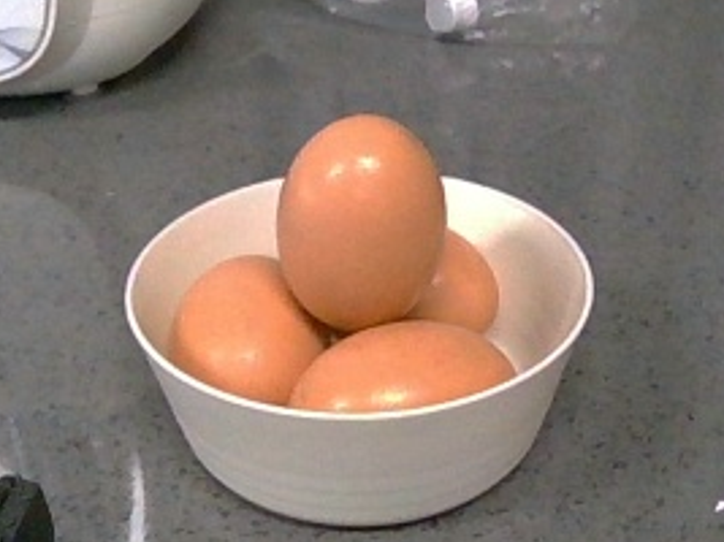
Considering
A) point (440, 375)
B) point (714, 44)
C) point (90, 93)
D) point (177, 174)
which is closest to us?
point (440, 375)

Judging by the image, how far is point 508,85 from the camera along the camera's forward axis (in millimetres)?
524

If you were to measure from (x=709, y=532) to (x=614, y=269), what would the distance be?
0.13 meters

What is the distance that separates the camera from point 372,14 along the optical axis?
606 millimetres

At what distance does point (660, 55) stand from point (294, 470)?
38.8 cm

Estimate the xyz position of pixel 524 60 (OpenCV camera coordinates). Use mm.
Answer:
(84, -108, 553)

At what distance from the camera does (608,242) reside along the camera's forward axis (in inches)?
15.32

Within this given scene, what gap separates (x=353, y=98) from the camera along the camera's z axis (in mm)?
514

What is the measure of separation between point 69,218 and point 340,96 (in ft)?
0.52

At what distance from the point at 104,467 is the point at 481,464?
0.337 ft

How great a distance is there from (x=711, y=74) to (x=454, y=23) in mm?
135

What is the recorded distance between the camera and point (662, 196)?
42.0 centimetres

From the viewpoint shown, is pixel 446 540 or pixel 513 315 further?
pixel 513 315

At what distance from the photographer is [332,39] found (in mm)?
587

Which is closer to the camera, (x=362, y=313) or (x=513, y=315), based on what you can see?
(x=362, y=313)

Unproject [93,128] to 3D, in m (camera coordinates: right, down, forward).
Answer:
(-0.120, -0.064, 0.485)

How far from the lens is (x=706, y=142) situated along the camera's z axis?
1.518ft

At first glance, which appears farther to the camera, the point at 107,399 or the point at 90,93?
the point at 90,93

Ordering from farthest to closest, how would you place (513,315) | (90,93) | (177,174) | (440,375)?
(90,93) → (177,174) → (513,315) → (440,375)

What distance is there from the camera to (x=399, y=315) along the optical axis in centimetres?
27.2

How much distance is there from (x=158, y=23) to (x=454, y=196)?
24.6cm

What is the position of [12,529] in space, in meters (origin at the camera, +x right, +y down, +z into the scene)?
(-0.030, 0.022, 0.093)

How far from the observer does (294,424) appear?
9.19 inches
